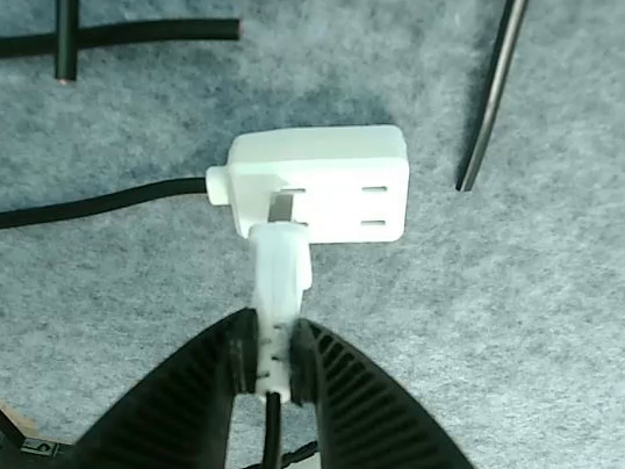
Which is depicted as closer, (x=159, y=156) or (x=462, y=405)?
(x=159, y=156)

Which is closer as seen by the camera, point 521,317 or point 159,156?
point 159,156

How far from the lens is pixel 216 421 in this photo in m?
0.10

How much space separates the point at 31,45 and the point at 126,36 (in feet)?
0.09

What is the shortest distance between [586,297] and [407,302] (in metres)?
0.07

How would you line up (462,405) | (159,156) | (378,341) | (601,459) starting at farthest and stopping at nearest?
(601,459)
(462,405)
(378,341)
(159,156)

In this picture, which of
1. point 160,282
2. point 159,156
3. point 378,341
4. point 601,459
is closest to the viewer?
point 159,156

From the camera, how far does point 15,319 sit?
0.19 meters

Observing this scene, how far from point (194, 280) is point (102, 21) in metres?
0.09

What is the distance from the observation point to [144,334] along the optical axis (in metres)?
0.20

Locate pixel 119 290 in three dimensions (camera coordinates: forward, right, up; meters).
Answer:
(0.187, -0.069, -0.020)

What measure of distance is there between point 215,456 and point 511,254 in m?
0.12

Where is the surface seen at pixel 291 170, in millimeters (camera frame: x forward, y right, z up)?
(140, -6, 17)

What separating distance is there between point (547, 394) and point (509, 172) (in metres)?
0.12

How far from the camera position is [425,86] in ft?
0.46

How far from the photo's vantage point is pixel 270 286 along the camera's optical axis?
0.13 m

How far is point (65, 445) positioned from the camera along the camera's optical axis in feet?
0.82

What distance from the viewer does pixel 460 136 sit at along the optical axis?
0.494 feet

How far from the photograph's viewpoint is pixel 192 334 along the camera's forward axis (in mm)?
200

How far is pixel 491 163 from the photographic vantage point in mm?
156

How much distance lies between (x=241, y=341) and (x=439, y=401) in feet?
0.48

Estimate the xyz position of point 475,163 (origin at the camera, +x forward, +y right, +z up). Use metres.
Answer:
(0.153, 0.048, 0.021)
